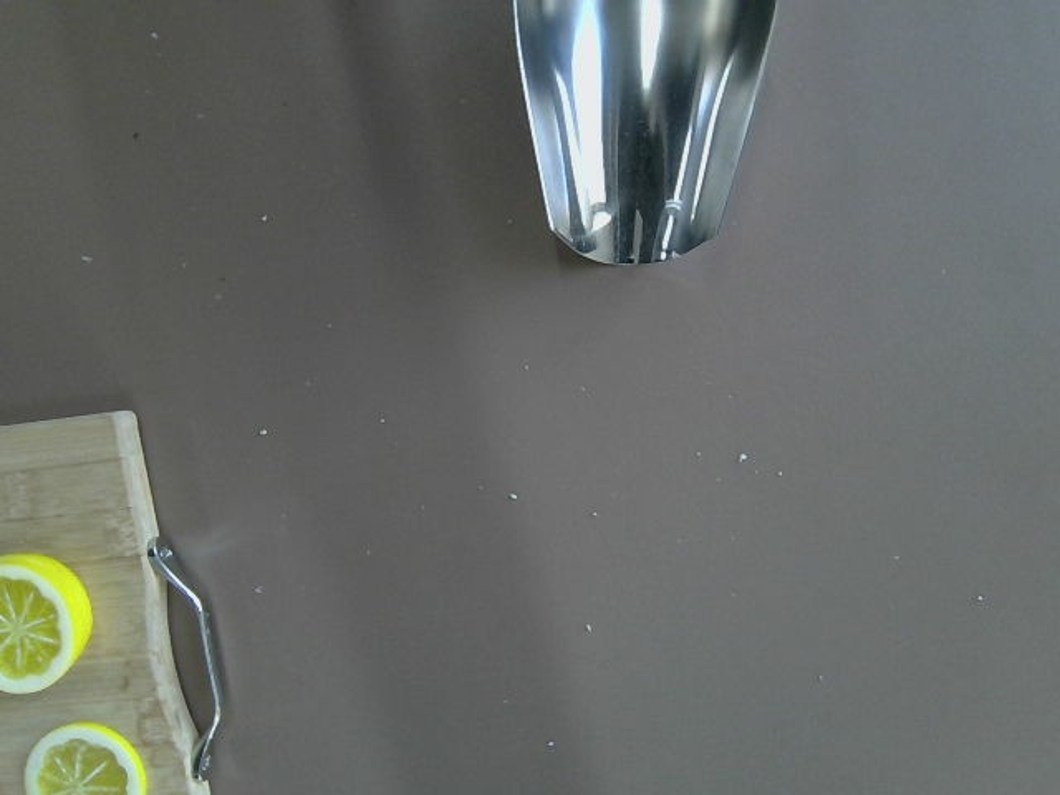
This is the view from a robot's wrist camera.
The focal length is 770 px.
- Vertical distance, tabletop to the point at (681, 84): 0.8 inches
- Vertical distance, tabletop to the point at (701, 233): 0.6 inches
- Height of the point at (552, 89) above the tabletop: 1.1 inches
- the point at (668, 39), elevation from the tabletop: 0.9 inches
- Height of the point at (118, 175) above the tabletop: 0.0 inches
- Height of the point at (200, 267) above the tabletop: 0.0 inches
